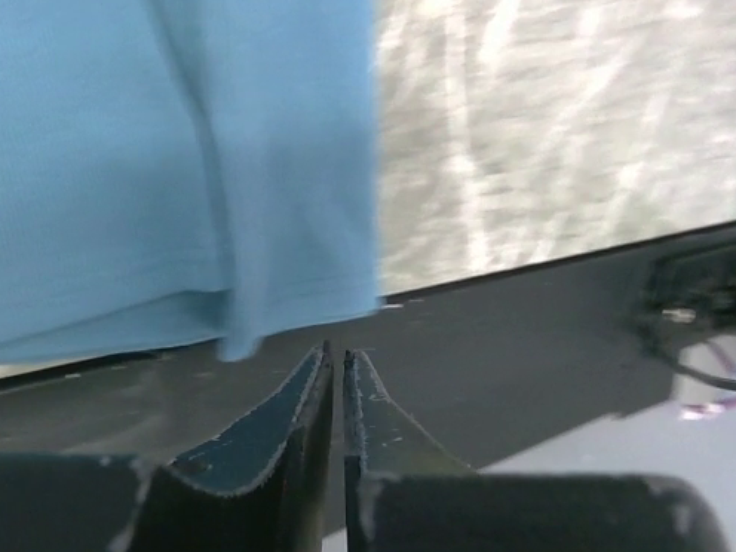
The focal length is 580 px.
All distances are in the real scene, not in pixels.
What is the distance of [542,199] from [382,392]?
0.226m

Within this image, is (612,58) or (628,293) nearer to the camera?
(612,58)

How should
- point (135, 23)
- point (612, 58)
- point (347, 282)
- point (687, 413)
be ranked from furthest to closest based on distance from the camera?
point (687, 413)
point (612, 58)
point (347, 282)
point (135, 23)

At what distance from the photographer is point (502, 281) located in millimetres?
306

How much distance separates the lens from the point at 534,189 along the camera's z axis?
11.89 inches

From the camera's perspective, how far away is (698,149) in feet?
1.197

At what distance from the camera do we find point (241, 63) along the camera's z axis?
0.210 metres

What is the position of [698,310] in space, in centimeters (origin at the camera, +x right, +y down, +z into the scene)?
(22.4, 2.4, 39.3)

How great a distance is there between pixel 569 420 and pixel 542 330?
78 mm

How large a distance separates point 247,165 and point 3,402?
4.76 inches

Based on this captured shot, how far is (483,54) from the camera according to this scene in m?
0.263

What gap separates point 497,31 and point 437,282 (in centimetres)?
11.8

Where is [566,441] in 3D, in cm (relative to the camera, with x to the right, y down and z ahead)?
(12.9, 10.8, 37.5)

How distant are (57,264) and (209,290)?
2.13 inches

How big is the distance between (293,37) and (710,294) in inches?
13.11

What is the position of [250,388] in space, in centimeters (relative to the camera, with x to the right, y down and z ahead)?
(-5.0, 4.8, 24.6)

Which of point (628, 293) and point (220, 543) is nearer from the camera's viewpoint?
point (220, 543)

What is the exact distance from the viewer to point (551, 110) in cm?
29.3

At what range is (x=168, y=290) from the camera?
0.216 metres

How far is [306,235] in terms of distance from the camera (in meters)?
0.243

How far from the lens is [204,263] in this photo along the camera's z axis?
0.727 feet

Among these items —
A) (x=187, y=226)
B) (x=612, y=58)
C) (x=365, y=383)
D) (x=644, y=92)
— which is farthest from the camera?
(x=644, y=92)

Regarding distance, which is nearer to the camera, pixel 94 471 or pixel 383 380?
pixel 94 471
